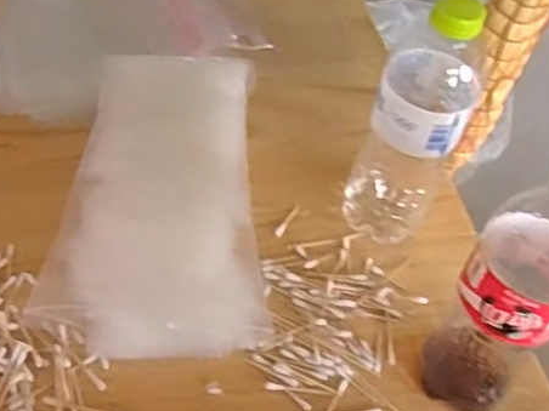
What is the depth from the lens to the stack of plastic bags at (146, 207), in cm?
60.9
